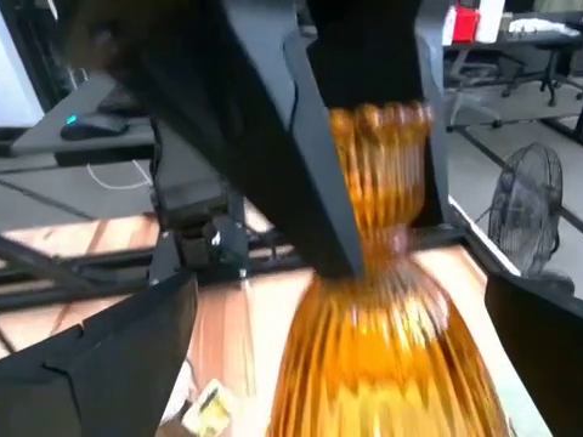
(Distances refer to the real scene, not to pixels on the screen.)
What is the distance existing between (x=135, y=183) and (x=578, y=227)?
2.47 meters

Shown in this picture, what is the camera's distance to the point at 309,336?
99mm

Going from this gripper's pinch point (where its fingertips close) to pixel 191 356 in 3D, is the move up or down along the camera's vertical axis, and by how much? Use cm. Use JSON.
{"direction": "down", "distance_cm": 13.1}

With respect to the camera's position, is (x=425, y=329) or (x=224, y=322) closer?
(x=425, y=329)

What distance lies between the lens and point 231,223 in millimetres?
565

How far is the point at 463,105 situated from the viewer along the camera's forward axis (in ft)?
10.18

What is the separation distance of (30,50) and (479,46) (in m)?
3.18

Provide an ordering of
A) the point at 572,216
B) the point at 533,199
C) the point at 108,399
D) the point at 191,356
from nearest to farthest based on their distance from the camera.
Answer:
the point at 108,399 < the point at 191,356 < the point at 533,199 < the point at 572,216

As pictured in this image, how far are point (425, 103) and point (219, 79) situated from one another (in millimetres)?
58

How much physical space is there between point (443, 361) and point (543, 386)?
0.02 m

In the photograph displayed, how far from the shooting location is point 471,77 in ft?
9.31

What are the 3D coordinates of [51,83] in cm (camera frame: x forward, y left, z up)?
(327.0, 193.6, 109.7)

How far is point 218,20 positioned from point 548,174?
173.9 centimetres

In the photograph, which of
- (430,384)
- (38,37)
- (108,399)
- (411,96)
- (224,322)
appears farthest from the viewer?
(38,37)

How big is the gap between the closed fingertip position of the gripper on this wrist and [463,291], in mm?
425

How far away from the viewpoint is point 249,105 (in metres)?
0.08

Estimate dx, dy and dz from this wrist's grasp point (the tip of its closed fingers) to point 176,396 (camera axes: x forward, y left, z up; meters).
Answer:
(0.189, 0.102, -0.114)

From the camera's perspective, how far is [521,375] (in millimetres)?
90

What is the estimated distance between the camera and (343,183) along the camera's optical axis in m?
0.08

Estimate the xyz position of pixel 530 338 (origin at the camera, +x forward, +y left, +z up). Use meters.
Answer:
(0.086, -0.054, -0.027)

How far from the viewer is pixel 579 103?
3.12 m

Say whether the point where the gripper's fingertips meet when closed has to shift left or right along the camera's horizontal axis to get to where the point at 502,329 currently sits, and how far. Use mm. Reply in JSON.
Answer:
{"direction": "right", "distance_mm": 37}

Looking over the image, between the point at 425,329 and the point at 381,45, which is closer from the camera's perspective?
the point at 425,329

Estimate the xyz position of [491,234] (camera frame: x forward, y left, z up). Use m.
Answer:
(1.367, -0.716, -0.058)

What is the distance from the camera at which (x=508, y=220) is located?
141.4 centimetres

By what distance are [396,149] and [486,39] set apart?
7.268ft

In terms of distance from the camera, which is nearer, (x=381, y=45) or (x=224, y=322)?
(x=381, y=45)
